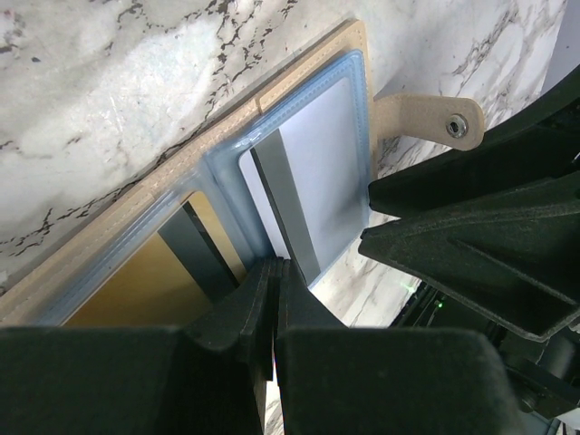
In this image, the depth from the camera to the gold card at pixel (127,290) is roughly 0.100 metres.
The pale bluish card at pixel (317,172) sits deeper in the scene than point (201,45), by 0.044 metres.
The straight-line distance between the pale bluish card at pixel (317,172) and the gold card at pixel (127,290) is 0.079 metres.
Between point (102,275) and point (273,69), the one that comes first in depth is point (102,275).
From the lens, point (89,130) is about 0.084 metres away.
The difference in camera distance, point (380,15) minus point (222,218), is 0.029 metres.
